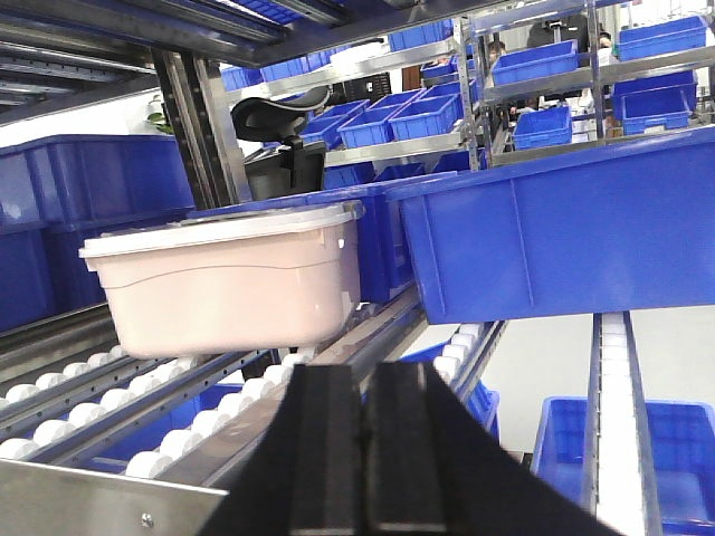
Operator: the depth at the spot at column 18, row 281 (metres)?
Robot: About 1.068 metres.
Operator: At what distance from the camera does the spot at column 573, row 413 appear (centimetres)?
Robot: It's 125.5 centimetres away.
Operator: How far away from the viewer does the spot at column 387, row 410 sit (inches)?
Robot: That's 3.9 inches.
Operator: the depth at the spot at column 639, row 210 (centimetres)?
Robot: 54.7 centimetres, roughly.
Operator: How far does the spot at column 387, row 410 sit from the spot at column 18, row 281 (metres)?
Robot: Somewhere around 1.168 metres.
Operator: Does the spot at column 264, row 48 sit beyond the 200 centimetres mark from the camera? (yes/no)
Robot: no
